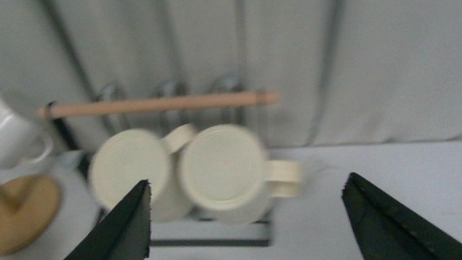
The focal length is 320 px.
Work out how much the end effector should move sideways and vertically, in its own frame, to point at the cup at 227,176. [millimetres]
Go 8 millimetres to the right and 102 millimetres down.
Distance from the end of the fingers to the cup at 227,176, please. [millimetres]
Close to 156 millimetres.
